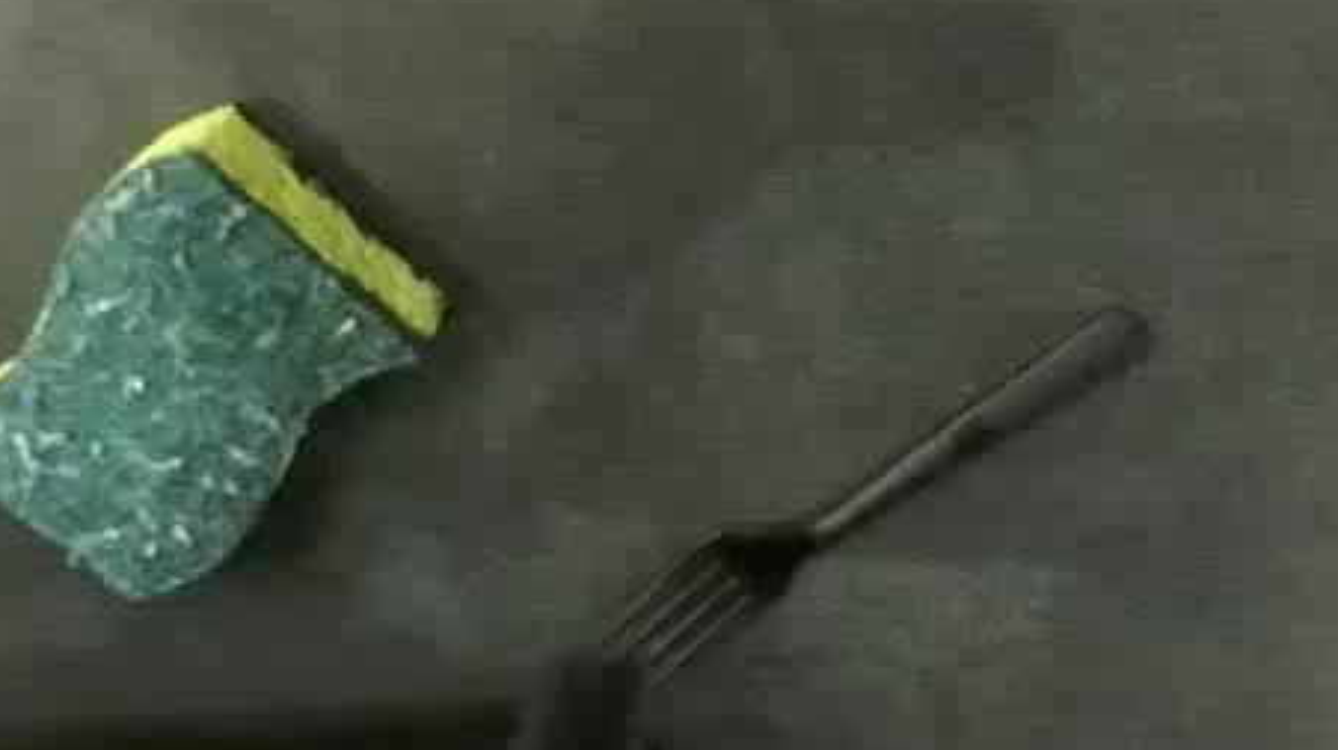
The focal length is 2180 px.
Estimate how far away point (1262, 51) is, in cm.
46.6
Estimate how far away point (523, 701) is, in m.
0.574
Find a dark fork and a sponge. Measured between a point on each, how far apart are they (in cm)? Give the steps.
Dark fork: pixel (728, 579), depth ≈ 54.7 cm
Sponge: pixel (226, 306), depth ≈ 49.1 cm
Offset in the image plane ≈ 12.7 cm
Depth offset = 54.7 - 49.1 = 5.6 cm
Total distance = sqrt(offset in the image plane^2 + depth offset^2) = sqrt(12.7^2 + 5.6^2) = 13.9 cm
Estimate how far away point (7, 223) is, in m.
0.504
